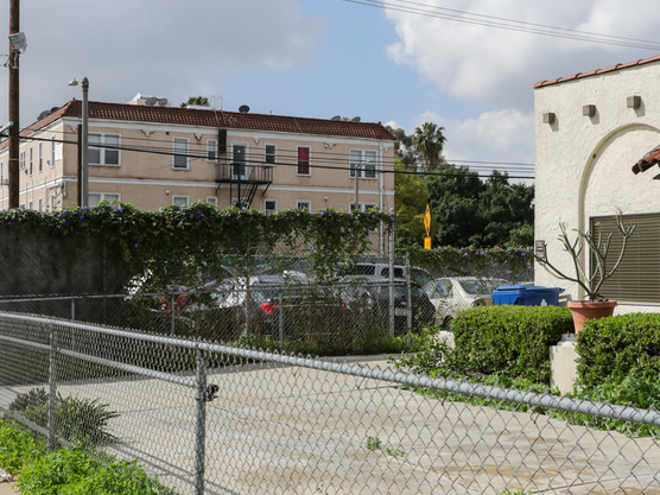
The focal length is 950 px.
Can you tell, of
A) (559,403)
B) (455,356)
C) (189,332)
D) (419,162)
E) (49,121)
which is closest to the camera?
(559,403)

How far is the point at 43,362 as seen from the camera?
8847mm

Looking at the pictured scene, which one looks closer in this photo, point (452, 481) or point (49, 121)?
point (452, 481)

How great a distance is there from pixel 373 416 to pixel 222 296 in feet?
24.9

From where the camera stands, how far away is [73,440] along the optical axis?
733 centimetres

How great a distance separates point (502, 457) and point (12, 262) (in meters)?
10.2

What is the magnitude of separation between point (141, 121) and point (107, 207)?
3310cm

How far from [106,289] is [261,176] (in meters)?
36.6

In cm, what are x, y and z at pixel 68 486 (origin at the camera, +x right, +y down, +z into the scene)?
(-175, 160, 636)

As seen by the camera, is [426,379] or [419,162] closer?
[426,379]

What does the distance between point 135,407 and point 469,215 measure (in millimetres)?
49510

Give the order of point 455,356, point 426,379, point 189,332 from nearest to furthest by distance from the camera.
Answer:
1. point 426,379
2. point 455,356
3. point 189,332

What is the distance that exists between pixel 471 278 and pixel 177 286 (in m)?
10.4

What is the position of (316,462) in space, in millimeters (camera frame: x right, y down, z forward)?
(-108, 1705, 7536)

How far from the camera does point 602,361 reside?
1069 centimetres

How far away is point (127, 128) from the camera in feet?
158

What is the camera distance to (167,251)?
16.8m

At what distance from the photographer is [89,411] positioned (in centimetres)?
730

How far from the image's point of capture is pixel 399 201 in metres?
55.4

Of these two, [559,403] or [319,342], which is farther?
[319,342]

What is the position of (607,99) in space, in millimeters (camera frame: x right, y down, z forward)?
(3956, -2118, 13512)

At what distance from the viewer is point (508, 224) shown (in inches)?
2156

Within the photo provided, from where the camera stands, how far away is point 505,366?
12.4m
